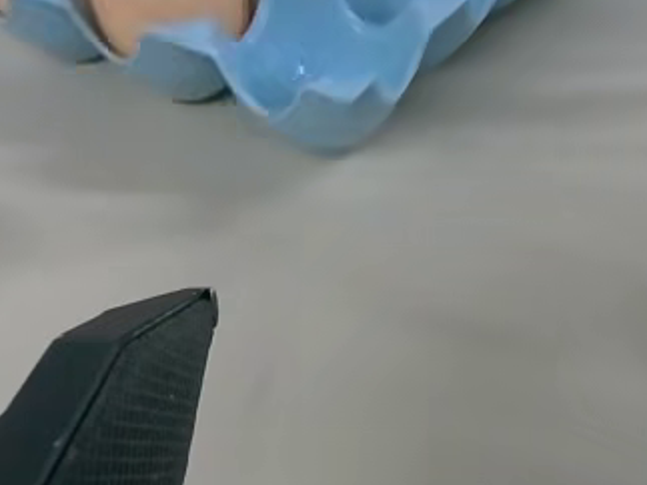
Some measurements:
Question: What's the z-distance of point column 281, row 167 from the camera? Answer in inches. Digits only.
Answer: 8.8

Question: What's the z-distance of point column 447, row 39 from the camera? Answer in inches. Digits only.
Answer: 9.0

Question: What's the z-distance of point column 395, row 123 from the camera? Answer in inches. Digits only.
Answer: 9.3

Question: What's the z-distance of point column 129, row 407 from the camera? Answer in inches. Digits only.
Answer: 3.0

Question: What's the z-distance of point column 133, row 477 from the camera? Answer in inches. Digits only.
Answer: 3.0

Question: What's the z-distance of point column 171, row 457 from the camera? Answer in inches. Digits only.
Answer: 3.5

